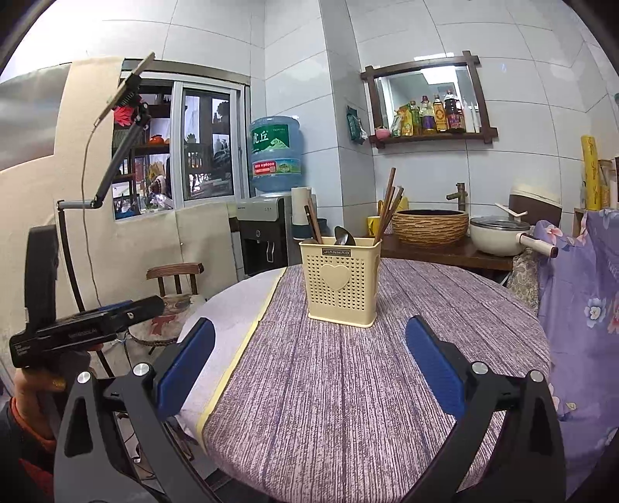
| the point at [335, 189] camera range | 1.149 m. |
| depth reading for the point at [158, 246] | 0.916 m. |
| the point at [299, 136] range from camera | 1.139 m. |
